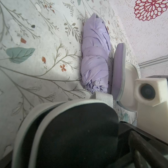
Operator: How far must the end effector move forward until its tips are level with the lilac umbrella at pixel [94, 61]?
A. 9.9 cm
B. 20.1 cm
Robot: A. 9.9 cm
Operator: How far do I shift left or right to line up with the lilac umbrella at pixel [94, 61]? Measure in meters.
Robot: 0.015 m to the right
